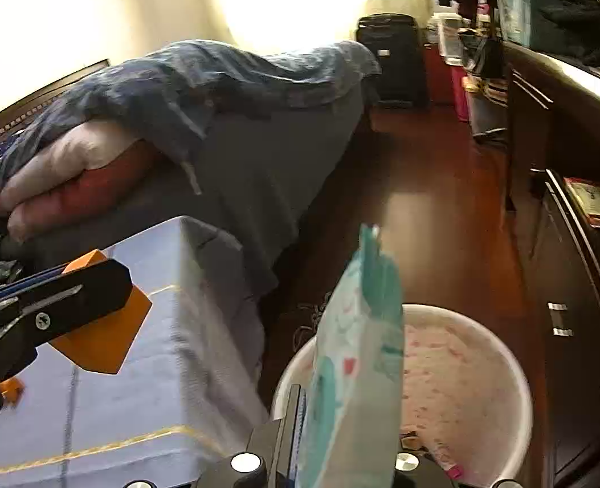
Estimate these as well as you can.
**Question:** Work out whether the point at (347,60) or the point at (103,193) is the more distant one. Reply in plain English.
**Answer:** As for the point at (347,60) and the point at (103,193), the farther away is the point at (347,60).

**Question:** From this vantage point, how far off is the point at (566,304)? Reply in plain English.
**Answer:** The camera depth at the point at (566,304) is 501 mm.

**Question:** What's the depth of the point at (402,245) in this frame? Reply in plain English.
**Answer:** The distance from the camera to the point at (402,245) is 1122 mm.

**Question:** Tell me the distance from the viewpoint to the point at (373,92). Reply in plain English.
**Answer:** The camera sees the point at (373,92) at a depth of 1946 mm.

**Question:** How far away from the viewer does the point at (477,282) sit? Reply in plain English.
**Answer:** From the lens, the point at (477,282) is about 909 mm away.

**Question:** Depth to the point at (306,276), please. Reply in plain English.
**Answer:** The camera is separated from the point at (306,276) by 1083 mm.

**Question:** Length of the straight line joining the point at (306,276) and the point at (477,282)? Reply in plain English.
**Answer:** Taking depth into account, the point at (306,276) and the point at (477,282) are 517 mm apart.

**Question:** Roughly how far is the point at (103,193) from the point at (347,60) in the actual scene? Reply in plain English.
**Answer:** Straight-line distance, the point at (103,193) to the point at (347,60): 1309 mm.

